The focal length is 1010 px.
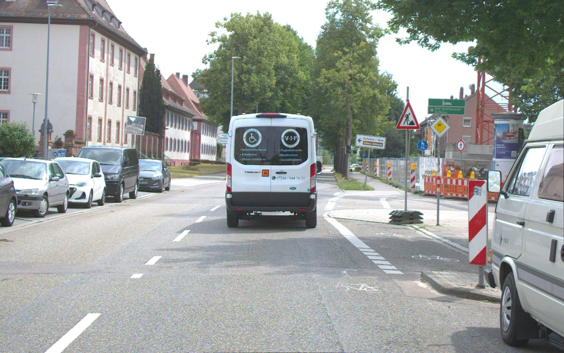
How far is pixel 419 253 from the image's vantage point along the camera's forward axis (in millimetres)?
17445

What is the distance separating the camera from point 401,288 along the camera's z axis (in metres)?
12.4

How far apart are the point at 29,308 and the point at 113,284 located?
2.11 m

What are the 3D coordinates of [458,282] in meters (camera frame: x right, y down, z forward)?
(2.21, 1.35, 12.51)

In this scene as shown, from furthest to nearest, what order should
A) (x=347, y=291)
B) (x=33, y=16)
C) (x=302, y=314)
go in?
(x=33, y=16)
(x=347, y=291)
(x=302, y=314)

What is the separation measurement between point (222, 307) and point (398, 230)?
13276 millimetres

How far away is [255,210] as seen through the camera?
2094 centimetres

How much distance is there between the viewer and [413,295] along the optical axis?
11.7 meters

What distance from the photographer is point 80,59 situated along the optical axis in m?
78.4

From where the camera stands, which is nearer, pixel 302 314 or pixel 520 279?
pixel 520 279

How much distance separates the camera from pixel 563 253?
7.23 m

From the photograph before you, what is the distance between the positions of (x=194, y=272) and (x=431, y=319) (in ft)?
15.0

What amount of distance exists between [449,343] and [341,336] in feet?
3.07

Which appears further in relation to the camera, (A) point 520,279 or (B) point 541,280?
(A) point 520,279

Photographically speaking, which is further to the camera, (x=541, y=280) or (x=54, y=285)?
(x=54, y=285)

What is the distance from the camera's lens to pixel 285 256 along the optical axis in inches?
620

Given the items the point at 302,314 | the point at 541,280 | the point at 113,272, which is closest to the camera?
the point at 541,280

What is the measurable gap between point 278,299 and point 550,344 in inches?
142

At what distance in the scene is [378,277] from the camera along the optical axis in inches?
526

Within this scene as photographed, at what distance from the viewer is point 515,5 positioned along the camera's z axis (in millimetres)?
19764

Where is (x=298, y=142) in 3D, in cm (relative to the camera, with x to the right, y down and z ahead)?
(38, -63, 2107)

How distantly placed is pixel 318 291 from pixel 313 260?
11.4 ft

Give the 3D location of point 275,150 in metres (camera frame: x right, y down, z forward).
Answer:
(-0.11, -0.47, 21.03)
